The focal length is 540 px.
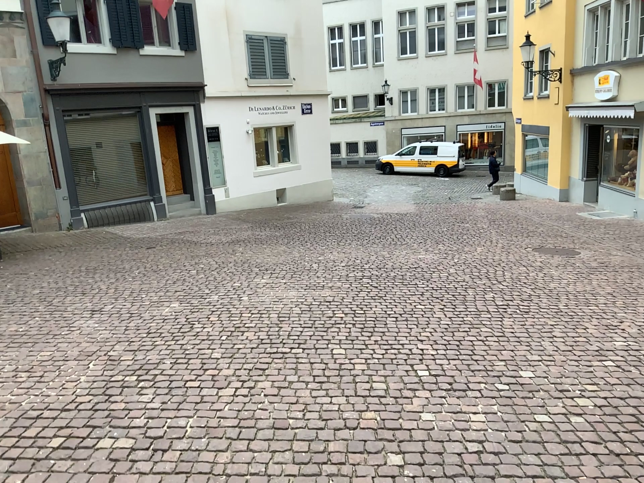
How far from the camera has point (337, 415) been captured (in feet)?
10.5

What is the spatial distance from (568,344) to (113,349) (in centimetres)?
375

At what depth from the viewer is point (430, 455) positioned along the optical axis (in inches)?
109

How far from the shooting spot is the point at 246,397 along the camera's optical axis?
344 cm

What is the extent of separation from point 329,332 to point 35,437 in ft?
8.41

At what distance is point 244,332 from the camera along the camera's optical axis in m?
4.83

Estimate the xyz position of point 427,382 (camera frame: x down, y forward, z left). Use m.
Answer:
(0.97, 3.68, -0.76)

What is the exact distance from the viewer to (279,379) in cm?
372

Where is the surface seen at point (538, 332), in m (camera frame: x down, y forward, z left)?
(0.81, 4.83, -2.00)

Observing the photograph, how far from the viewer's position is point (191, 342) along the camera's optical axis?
454cm

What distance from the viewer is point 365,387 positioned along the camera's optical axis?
3592 millimetres

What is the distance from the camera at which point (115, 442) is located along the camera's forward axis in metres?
2.87

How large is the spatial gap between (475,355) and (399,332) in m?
0.80

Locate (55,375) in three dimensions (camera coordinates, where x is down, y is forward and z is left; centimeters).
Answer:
(94, 379, 185)

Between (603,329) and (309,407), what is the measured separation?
307 centimetres

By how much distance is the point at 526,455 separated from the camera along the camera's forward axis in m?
2.77
